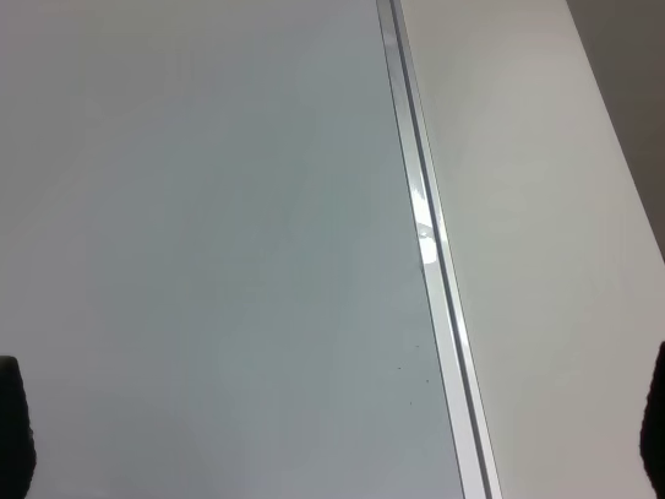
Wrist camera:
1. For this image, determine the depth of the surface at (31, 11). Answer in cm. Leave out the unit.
56
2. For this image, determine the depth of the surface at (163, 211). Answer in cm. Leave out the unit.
46
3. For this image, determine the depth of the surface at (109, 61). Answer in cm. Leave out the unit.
53
